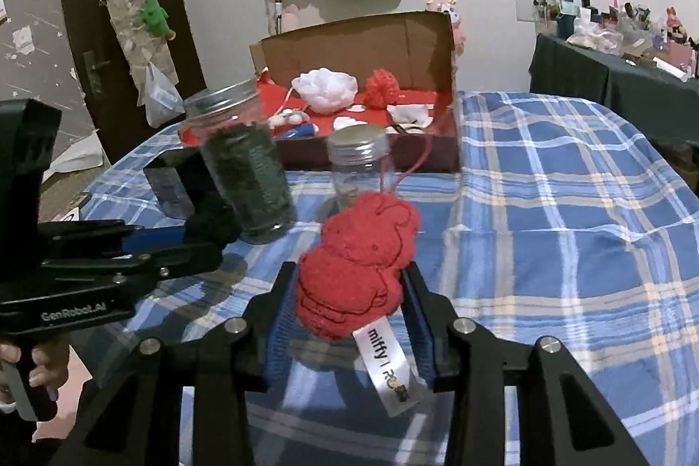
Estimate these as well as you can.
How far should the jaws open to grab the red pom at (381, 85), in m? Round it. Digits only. 0.05
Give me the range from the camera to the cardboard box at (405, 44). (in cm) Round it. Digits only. 44
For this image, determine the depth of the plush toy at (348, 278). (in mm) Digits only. 103
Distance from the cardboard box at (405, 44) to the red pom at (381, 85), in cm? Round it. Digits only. 11
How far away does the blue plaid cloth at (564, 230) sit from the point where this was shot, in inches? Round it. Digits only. 7
